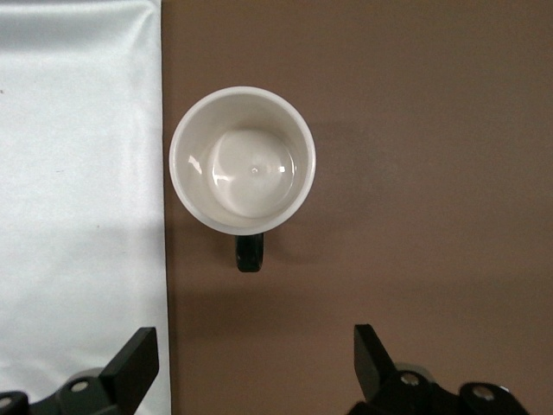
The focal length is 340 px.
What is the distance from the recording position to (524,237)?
29.8 cm

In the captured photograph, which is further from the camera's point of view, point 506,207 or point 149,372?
point 506,207

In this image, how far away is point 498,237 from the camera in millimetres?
299

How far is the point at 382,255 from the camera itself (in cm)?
30.2

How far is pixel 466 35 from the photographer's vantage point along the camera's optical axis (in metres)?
0.294

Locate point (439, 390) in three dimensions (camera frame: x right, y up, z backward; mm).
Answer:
(51, -57, -105)

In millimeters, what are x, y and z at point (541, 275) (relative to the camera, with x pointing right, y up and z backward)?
(237, -60, -299)

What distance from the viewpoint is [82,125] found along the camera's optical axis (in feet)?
0.989

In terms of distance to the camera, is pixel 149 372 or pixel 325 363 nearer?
pixel 149 372

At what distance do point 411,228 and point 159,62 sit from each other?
10.68 inches

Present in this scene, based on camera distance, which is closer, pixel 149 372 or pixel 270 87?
pixel 149 372

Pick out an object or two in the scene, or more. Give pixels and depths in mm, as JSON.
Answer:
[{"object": "white mug", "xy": [242, 162], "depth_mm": 301}, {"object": "cloth", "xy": [78, 199], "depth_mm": 304}]

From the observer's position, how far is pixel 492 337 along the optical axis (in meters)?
0.302

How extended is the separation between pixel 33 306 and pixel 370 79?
0.372m

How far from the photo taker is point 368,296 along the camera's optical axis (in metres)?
0.303

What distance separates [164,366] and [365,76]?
0.320 metres

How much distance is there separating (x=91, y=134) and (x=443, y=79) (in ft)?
1.053

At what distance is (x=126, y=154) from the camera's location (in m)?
0.301
